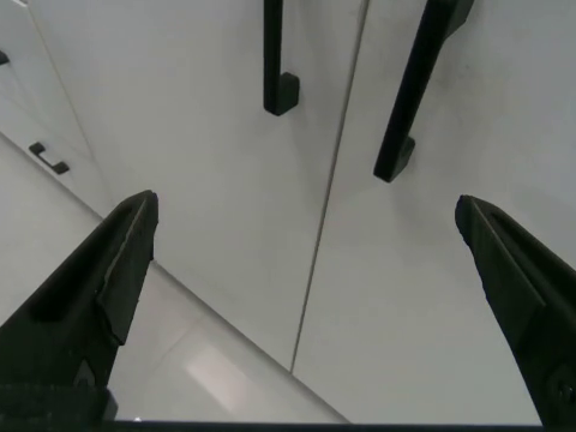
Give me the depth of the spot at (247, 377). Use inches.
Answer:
27.3 inches
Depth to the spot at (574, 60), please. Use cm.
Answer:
14.3 centimetres
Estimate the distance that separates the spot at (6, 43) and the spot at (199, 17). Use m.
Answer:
0.401 metres
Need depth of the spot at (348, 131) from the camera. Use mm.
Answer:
229 millimetres
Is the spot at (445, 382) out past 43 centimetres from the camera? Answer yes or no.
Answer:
no
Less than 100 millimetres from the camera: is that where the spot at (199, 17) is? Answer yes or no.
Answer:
no
